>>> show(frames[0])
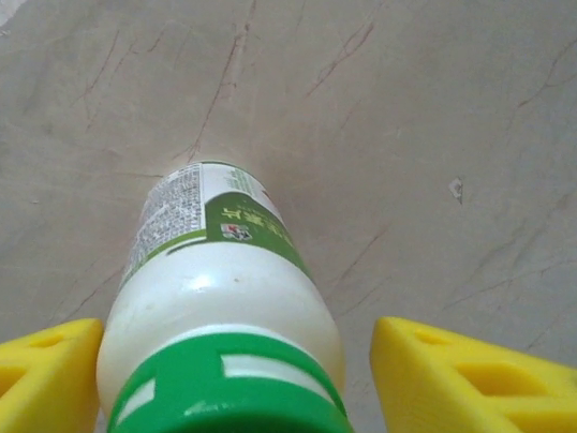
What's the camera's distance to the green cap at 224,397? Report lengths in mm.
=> 55
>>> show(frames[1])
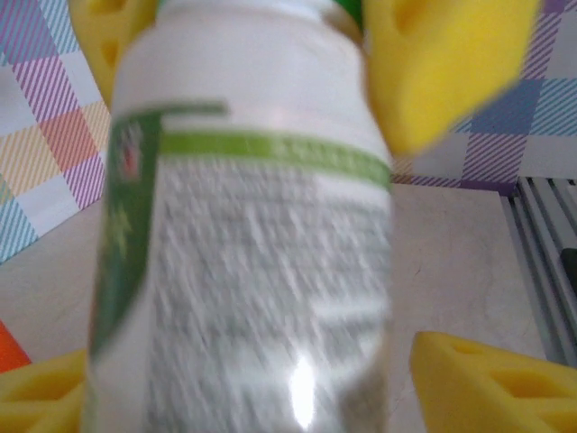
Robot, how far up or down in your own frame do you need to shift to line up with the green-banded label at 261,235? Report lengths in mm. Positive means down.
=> -51
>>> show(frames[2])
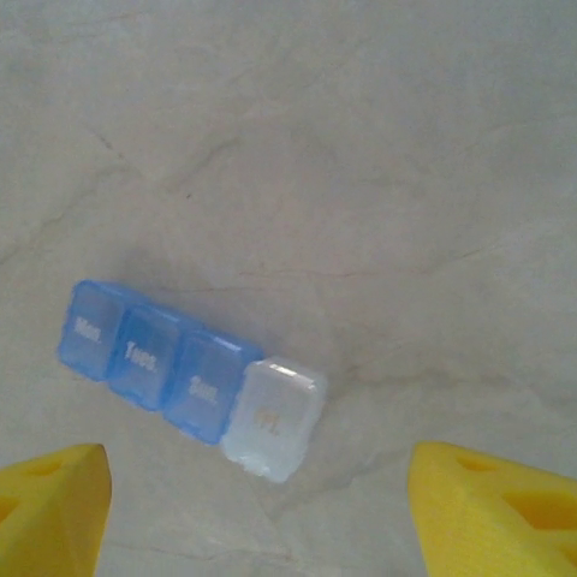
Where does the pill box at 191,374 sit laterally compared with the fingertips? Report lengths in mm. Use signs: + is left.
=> +24
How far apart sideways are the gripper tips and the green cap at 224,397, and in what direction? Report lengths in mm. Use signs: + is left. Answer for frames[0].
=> +2
